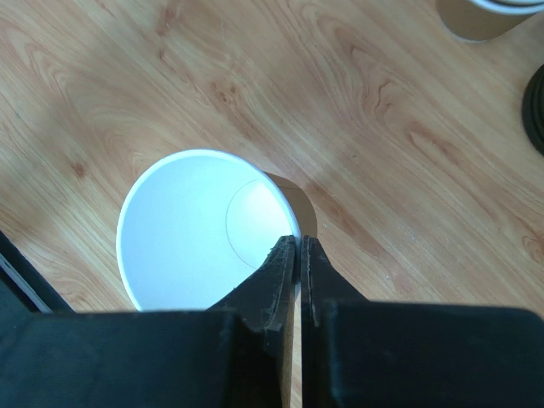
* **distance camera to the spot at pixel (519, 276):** 28.3cm
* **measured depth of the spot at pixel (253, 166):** 14.8cm
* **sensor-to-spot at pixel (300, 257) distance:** 12.0cm
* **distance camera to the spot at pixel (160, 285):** 18.2cm
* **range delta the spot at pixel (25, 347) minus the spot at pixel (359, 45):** -26.6cm
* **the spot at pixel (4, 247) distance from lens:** 41.2cm
